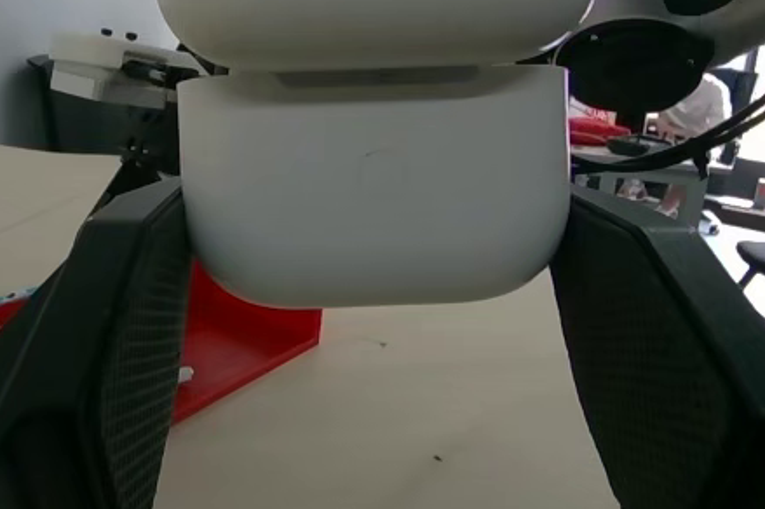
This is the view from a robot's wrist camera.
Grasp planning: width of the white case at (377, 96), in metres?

Close to 0.028 m.

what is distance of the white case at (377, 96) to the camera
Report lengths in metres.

The camera is 0.086 m from the white case at (377, 96).

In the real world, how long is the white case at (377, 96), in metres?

I'd put the white case at (377, 96) at 0.050 m.

